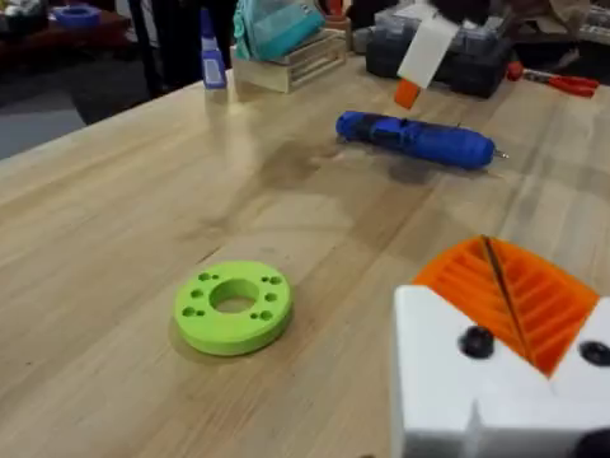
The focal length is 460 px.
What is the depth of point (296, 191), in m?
0.524
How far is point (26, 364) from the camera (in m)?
0.329
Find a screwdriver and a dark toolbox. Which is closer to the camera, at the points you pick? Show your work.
Screwdriver: at (447, 145), depth: about 56.3 cm
Dark toolbox: at (470, 71), depth: about 76.2 cm
Depths: 56.3 < 76.2
Closer to the camera: screwdriver
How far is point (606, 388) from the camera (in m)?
0.102
